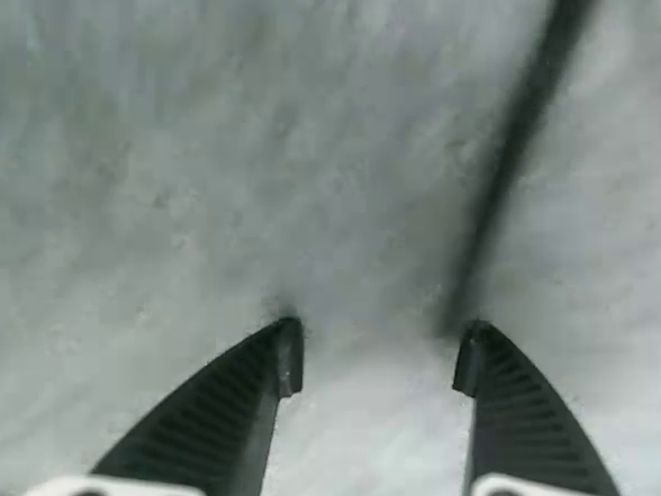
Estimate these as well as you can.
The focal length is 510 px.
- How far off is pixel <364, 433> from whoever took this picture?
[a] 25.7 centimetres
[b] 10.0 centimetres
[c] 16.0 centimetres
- c
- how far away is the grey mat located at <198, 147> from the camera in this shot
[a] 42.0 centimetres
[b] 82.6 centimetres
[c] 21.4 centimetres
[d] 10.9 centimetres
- d
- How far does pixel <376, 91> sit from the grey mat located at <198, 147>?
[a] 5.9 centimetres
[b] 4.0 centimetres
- b
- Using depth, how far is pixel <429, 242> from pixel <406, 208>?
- 1.2 centimetres
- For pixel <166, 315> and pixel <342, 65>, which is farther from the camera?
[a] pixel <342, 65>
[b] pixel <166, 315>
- b
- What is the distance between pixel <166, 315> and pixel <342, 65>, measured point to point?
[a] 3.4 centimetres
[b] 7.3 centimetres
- b
